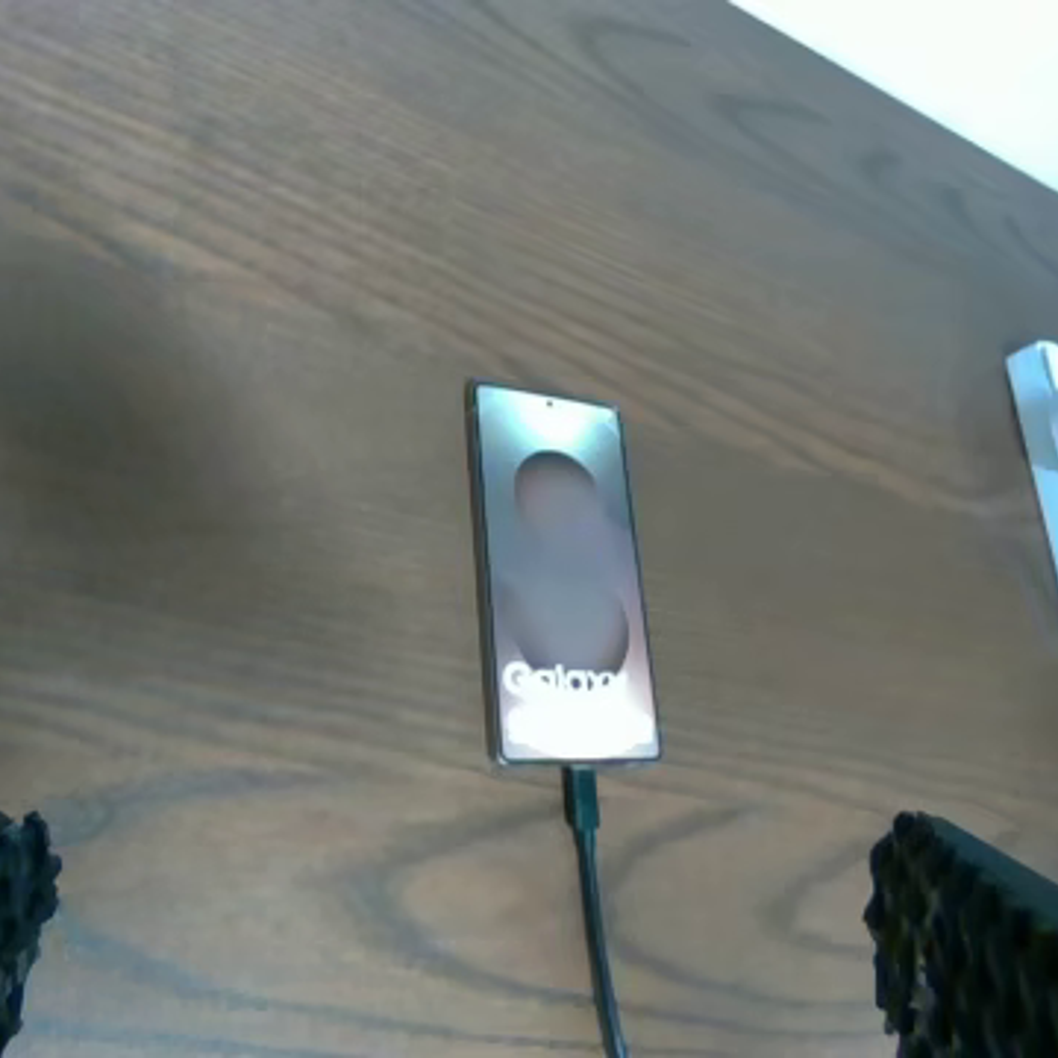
the phone length estimate - 0.159 metres
the phone range from camera - 0.412 metres
